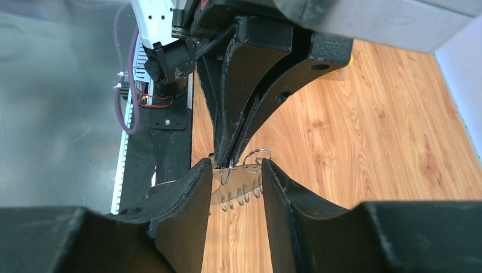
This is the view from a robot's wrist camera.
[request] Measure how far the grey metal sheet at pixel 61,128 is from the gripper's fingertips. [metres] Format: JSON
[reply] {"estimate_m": 0.441}
